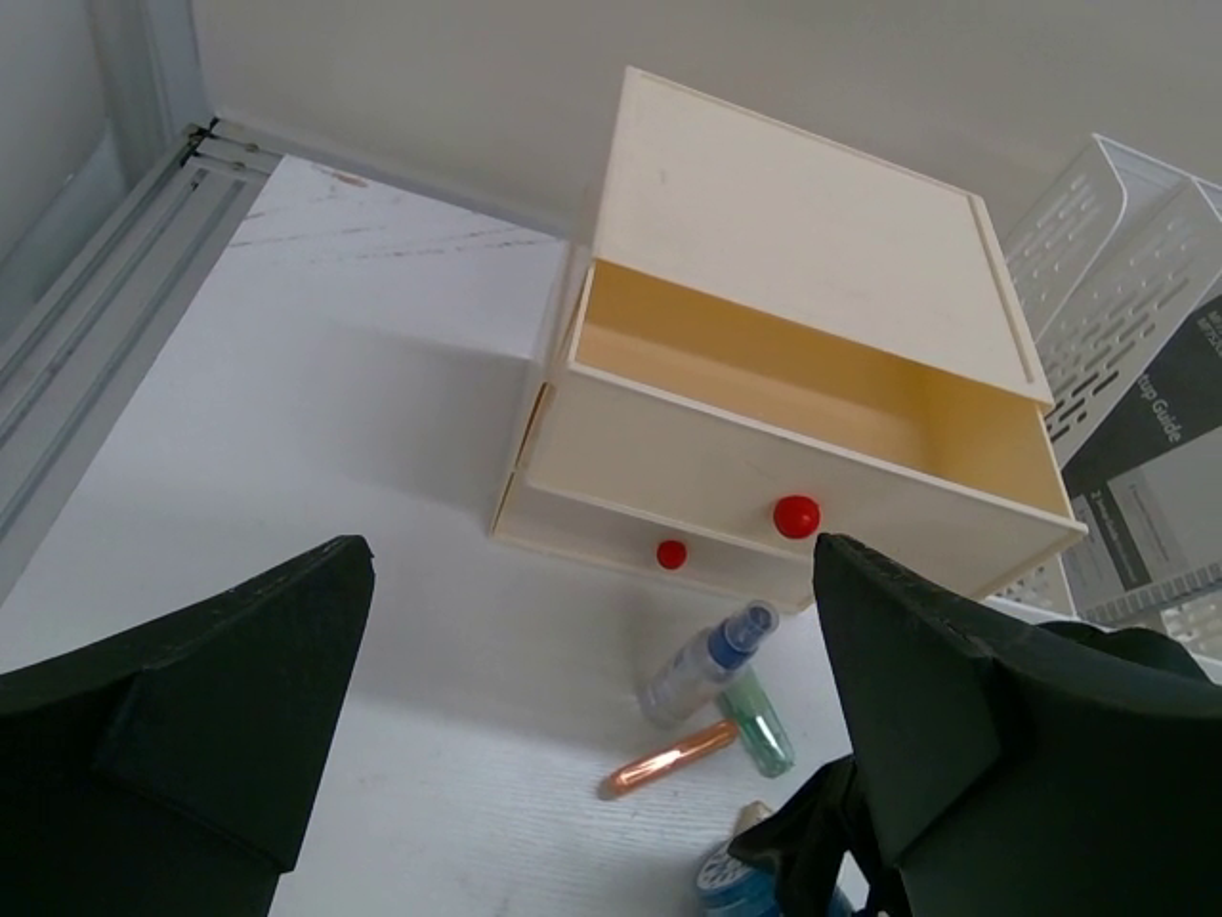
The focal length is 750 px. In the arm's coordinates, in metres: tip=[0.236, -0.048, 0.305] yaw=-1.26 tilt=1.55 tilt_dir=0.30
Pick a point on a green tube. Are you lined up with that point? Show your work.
Green tube: at (745, 702)
Spot straight below the gripper: (427, 847)
Error right in the image ≈ 0.183 m
Error up in the image ≈ 0.092 m
Image right, in the arm's axes = (cos(yaw), sin(yaw)) = (cos(-1.26), sin(-1.26)) = (0.306, -0.952)
Image up, in the arm's axes = (-sin(yaw), cos(yaw)) = (0.952, 0.306)
Move = error right * image right + error up * image up = 0.183 * (0.306, -0.952) + 0.092 * (0.952, 0.306) = (0.144, -0.146) m
New position = tip + move = (0.236, -0.048) + (0.144, -0.146) = (0.380, -0.194) m
Distance to move = sqrt(0.144^2 + (-0.146)^2) = 0.205 m
Lined up (within 0.02 m)? 0.205 >= 0.02, so no
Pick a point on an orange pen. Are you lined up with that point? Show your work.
Orange pen: at (718, 736)
Spot straight below the gripper: (427, 847)
Error right in the image ≈ 0.157 m
Error up in the image ≈ 0.064 m
Image right, in the arm's axes = (cos(yaw), sin(yaw)) = (cos(-1.26), sin(-1.26)) = (0.306, -0.952)
Image up, in the arm's axes = (-sin(yaw), cos(yaw)) = (0.952, 0.306)
Move = error right * image right + error up * image up = 0.157 * (0.306, -0.952) + 0.064 * (0.952, 0.306) = (0.109, -0.130) m
New position = tip + move = (0.236, -0.048) + (0.109, -0.130) = (0.345, -0.178) m
Distance to move = sqrt(0.109^2 + (-0.130)^2) = 0.170 m
Lined up (within 0.02 m)? 0.170 >= 0.02, so no
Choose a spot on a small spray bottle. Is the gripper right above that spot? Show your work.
Small spray bottle: at (711, 660)
Spot straight below the gripper: (427, 847)
Error right in the image ≈ 0.123 m
Error up in the image ≈ 0.079 m
Image right, in the arm's axes = (cos(yaw), sin(yaw)) = (cos(-1.26), sin(-1.26)) = (0.306, -0.952)
Image up, in the arm's axes = (-sin(yaw), cos(yaw)) = (0.952, 0.306)
Move = error right * image right + error up * image up = 0.123 * (0.306, -0.952) + 0.079 * (0.952, 0.306) = (0.113, -0.093) m
New position = tip + move = (0.236, -0.048) + (0.113, -0.093) = (0.349, -0.141) m
Distance to move = sqrt(0.113^2 + (-0.093)^2) = 0.146 m
Lined up (within 0.02 m)? 0.146 >= 0.02, so no
